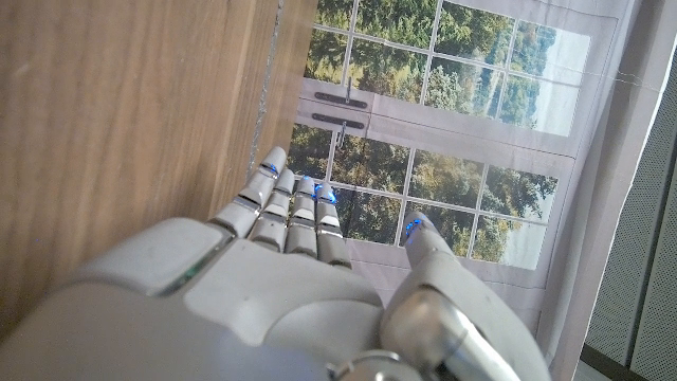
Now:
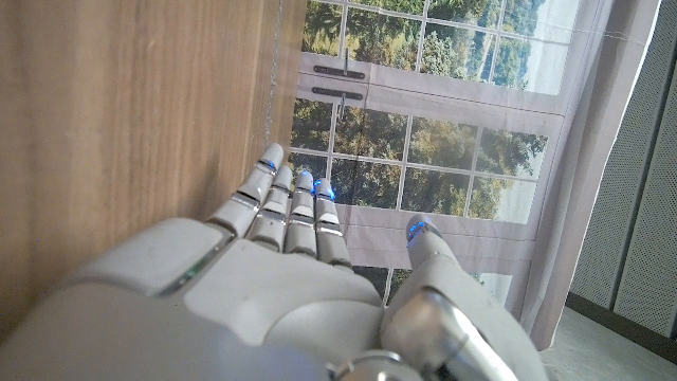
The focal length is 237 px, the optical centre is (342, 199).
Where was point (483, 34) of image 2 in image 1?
[491, 71]
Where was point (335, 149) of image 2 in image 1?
[333, 178]
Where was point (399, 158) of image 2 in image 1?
[399, 191]
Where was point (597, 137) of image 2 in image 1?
[611, 182]
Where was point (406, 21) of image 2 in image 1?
[412, 54]
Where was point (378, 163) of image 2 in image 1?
[377, 195]
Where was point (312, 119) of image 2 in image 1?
[310, 145]
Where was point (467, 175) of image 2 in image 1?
[471, 213]
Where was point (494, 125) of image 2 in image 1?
[501, 163]
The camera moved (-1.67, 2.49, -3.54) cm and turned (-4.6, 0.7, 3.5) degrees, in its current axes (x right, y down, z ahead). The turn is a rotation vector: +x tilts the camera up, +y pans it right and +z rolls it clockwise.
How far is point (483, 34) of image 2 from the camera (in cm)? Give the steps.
Same point in image 1: (491, 71)
Lens distortion: small, but non-square pixels can throw off triangulation
Estimated depth ~ 59.5 cm
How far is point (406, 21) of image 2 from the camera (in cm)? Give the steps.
Same point in image 1: (412, 54)
Lens distortion: small, but non-square pixels can throw off triangulation
Estimated depth ~ 57.7 cm
